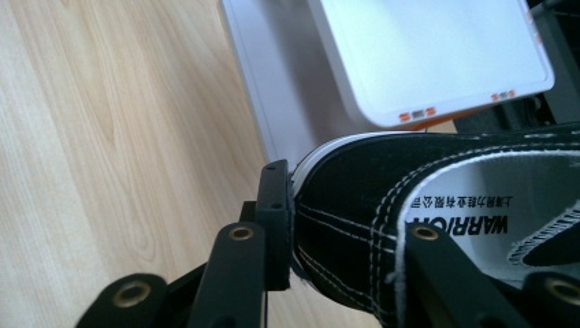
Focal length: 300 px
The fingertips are 0.222 meters off the table.
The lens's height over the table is 0.320 meters.
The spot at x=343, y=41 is 0.172 meters above the table.
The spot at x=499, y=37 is 0.176 meters above the table.
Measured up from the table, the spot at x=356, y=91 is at 0.173 meters.
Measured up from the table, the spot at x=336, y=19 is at 0.171 meters.
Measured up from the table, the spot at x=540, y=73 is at 0.177 meters.
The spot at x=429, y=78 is 0.172 meters above the table.
